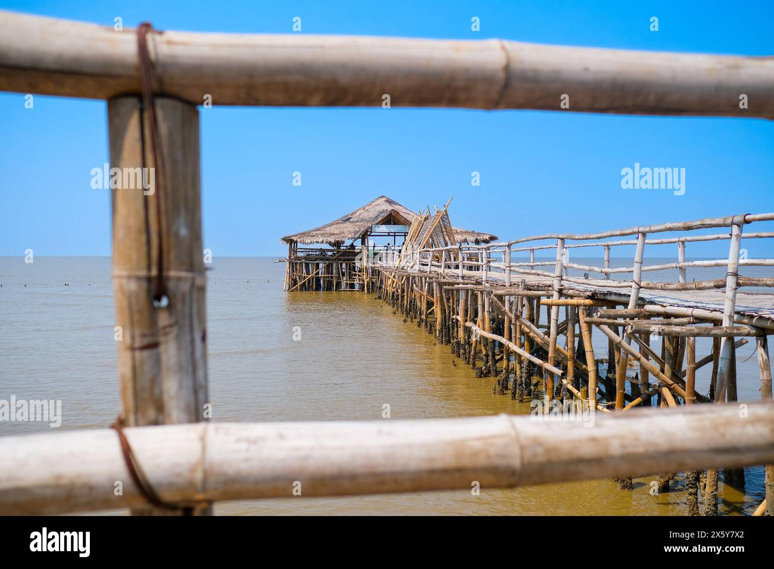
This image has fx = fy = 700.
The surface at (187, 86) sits 65 cm from the camera.
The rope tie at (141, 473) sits 61 cm from the camera.
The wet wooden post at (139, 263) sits 65 cm from the camera.
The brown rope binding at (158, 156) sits 65 cm from the camera.
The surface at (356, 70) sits 65 cm from the camera.
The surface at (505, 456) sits 63 cm from the camera.
